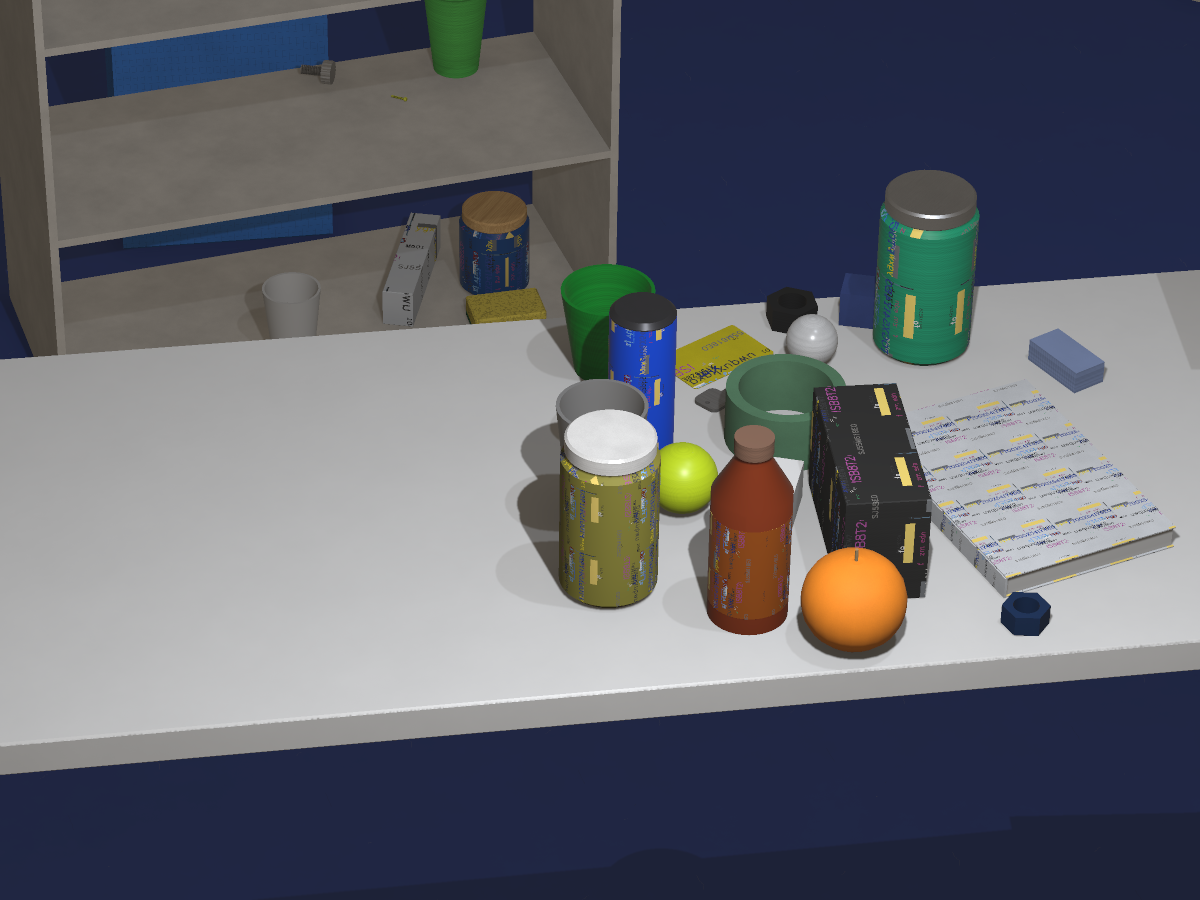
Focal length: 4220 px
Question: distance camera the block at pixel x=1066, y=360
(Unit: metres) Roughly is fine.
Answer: 3.4 meters

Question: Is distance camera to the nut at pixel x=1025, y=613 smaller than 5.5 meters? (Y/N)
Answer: Y

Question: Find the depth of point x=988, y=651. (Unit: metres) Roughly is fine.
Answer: 3.2 meters

